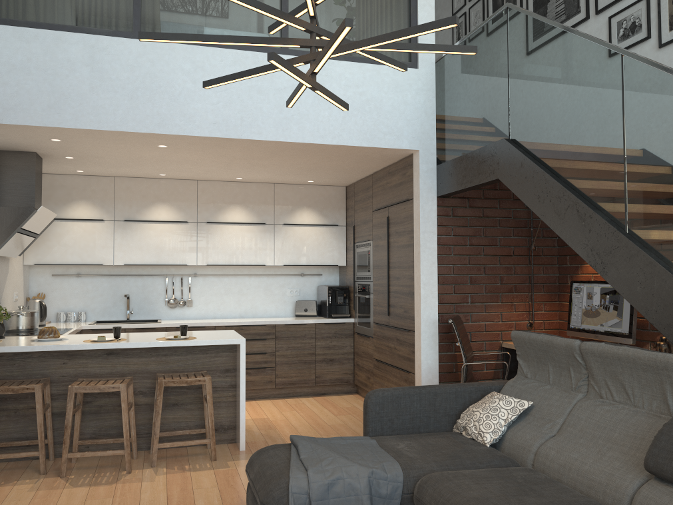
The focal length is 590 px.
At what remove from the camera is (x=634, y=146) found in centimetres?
300

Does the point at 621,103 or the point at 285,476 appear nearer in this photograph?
the point at 285,476

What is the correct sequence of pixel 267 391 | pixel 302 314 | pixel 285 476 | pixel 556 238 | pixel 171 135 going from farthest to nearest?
pixel 302 314, pixel 267 391, pixel 556 238, pixel 171 135, pixel 285 476

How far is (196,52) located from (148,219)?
2.38 meters

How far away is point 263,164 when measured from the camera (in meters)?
5.64

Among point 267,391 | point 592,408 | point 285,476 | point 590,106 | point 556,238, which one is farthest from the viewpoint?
point 267,391

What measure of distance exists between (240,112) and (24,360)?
244 centimetres

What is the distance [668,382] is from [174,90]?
147 inches

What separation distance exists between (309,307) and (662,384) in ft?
15.3

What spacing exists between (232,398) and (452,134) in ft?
9.17

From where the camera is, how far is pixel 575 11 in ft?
16.9

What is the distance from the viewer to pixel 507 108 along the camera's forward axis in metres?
4.10

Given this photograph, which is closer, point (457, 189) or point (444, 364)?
point (457, 189)

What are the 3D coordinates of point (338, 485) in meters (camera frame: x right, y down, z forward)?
(0.01, 1.05, 2.67)

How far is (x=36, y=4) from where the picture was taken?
4.27m

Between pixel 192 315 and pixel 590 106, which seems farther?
pixel 192 315

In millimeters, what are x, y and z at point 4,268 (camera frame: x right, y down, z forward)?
(-2986, 147, 5323)

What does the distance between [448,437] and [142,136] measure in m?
3.10

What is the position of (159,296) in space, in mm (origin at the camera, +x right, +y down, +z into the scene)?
(-2002, 493, 6677)

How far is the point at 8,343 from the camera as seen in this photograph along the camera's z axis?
4.28 meters

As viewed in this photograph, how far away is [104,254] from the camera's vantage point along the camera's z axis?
6.23 metres

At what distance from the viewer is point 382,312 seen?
584 centimetres

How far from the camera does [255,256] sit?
263 inches
